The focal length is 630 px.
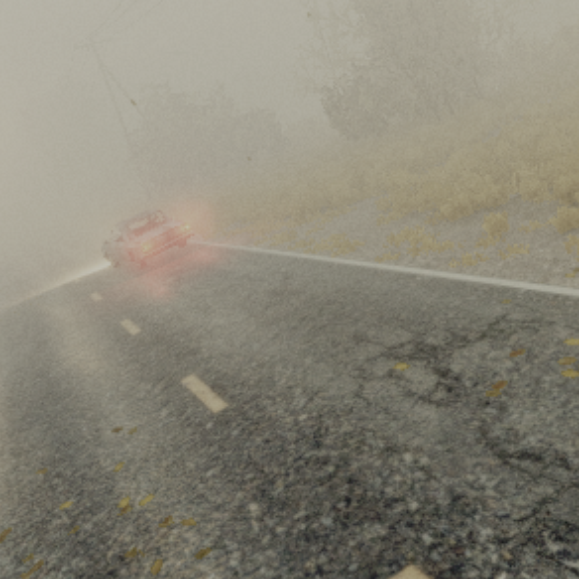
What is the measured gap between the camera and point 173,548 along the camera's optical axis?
535 cm

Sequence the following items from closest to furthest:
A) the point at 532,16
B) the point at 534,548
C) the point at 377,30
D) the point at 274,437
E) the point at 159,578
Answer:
the point at 534,548, the point at 159,578, the point at 274,437, the point at 377,30, the point at 532,16

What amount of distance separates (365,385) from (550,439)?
2.08 m

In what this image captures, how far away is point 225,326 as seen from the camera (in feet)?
33.5

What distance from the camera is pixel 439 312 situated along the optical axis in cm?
773

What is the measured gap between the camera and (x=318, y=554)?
4648mm

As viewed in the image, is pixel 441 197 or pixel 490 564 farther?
pixel 441 197

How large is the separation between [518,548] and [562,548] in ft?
0.78

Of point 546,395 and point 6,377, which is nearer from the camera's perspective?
point 546,395

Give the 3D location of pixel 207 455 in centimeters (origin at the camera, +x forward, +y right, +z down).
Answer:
(653, -84, 159)

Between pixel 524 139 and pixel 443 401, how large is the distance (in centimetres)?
1045

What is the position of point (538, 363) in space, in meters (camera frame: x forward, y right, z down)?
(5.89, 2.15, 0.60)

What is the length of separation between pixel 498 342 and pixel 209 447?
121 inches

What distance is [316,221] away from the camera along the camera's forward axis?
16.5m

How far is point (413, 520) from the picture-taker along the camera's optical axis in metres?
4.60

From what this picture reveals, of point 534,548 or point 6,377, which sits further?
point 6,377

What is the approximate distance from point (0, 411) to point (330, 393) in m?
6.82

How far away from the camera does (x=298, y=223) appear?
1690 cm

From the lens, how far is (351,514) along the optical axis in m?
4.88

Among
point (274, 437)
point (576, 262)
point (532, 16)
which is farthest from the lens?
point (532, 16)

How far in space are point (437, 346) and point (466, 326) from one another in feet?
1.53
